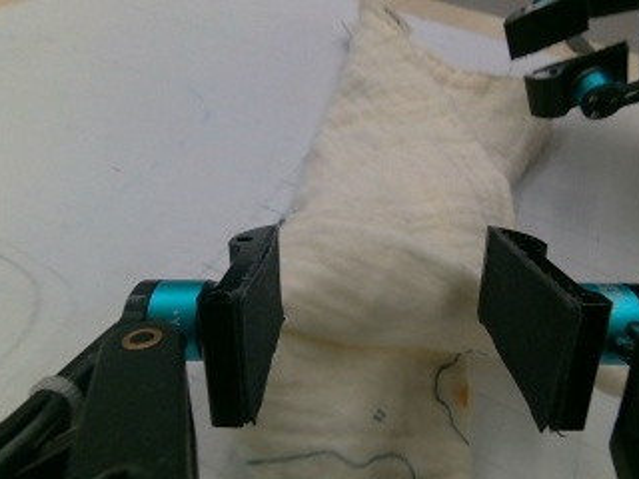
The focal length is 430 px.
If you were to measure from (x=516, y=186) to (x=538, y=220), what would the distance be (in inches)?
0.97

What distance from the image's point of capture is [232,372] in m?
0.072

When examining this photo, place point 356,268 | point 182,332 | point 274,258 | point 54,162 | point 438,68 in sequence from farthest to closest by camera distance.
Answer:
point 438,68 > point 54,162 > point 356,268 > point 274,258 > point 182,332

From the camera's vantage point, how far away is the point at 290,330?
0.404 feet

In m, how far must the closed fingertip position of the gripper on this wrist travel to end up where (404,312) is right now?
0.015

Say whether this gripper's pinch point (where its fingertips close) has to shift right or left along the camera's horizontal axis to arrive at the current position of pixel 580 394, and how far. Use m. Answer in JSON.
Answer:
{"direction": "right", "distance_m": 0.027}

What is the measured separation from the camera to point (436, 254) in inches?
4.66

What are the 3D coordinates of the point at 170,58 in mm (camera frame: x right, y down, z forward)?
(-97, -118, 285)

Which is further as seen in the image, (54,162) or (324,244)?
(54,162)

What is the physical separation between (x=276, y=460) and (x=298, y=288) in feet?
0.133

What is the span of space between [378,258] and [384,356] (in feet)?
0.096

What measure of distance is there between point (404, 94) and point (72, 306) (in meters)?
0.175

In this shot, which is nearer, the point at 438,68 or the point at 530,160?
the point at 530,160

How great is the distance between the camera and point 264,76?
0.911 feet

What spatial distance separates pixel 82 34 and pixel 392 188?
26.1 centimetres

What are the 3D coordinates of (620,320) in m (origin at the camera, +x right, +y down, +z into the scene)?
(0.051, 0.014, 0.070)

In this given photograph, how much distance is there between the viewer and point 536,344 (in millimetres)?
76

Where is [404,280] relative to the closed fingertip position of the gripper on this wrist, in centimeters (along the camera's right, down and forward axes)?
(0.7, 0.4, 0.1)

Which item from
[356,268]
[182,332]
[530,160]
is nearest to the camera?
[182,332]

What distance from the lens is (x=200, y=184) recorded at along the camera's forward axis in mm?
205

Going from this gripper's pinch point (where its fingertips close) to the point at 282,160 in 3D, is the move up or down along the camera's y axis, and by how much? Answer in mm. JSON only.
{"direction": "up", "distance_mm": 46}

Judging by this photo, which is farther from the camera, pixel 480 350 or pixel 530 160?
pixel 530 160

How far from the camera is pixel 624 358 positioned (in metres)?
0.068

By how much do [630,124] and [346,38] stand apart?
0.672 feet

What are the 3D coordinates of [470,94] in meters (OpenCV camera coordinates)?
(0.091, -0.088, 0.257)

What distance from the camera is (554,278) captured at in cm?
7.5

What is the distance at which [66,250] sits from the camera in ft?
0.571
